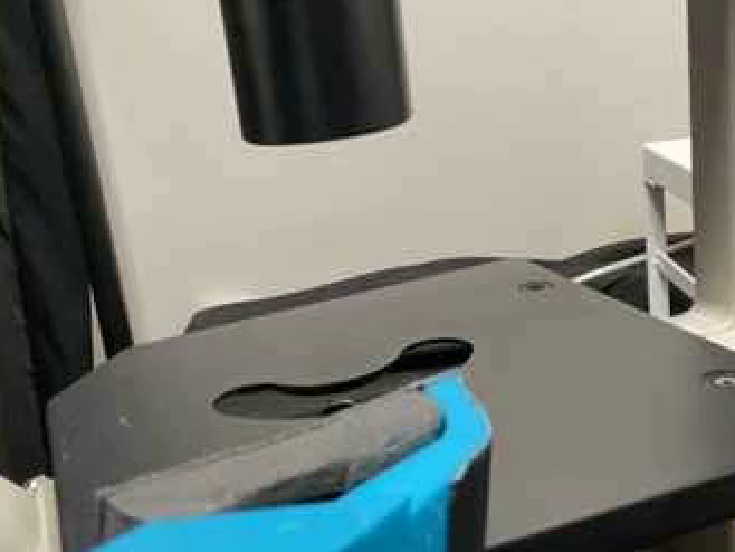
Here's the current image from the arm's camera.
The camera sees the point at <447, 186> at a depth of 91 centimeters.
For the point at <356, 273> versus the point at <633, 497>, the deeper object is the point at <356, 273>.
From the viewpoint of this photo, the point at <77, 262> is 87 centimeters away.
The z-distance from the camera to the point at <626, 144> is 91 centimeters.
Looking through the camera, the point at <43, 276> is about 87 centimeters away.
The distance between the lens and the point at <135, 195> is 89 centimeters.
